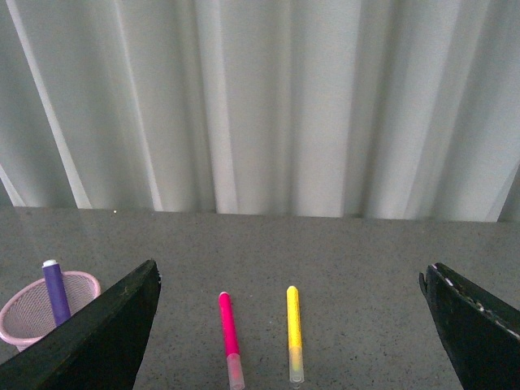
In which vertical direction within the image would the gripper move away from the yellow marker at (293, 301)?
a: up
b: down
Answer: a
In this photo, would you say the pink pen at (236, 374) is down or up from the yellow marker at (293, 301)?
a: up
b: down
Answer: b
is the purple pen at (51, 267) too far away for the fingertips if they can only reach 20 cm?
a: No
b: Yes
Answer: b
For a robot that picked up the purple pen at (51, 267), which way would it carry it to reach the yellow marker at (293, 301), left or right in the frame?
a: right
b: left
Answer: a
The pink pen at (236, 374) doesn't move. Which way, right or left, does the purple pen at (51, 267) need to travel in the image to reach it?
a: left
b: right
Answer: b
